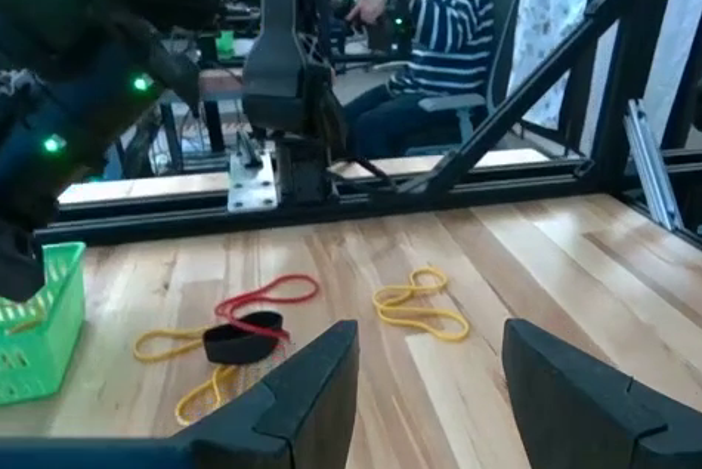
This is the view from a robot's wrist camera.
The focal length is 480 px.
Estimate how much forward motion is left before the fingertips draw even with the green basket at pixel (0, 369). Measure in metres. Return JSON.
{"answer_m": 0.137}
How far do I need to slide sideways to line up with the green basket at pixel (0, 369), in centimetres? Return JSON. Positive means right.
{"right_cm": -23.6}
